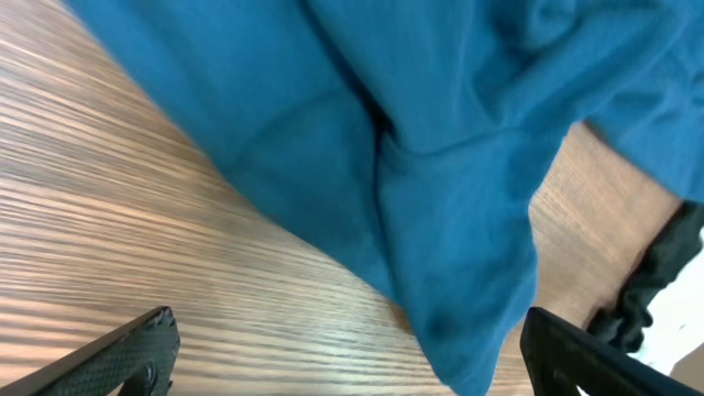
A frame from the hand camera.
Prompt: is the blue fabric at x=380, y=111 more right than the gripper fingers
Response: Yes

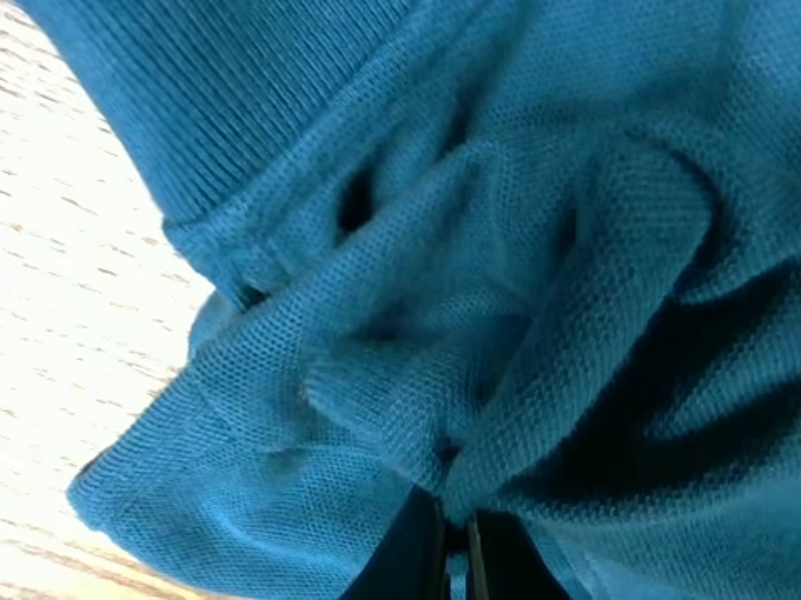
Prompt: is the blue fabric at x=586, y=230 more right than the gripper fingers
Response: Yes

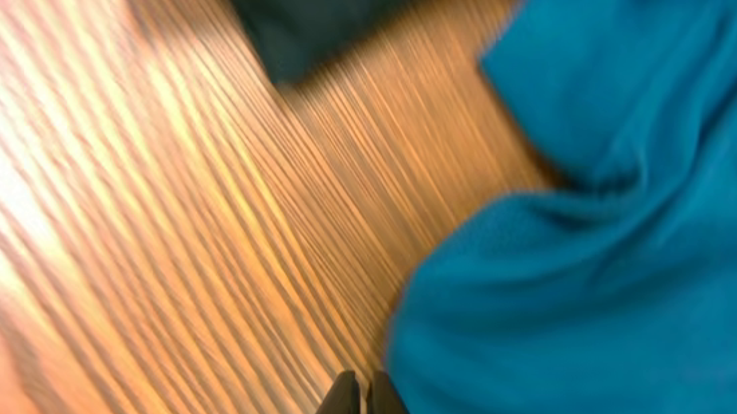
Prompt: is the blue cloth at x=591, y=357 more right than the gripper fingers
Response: Yes

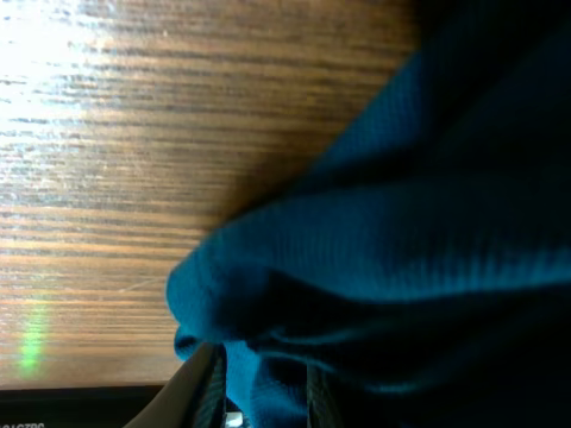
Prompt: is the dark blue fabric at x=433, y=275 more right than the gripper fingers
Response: Yes

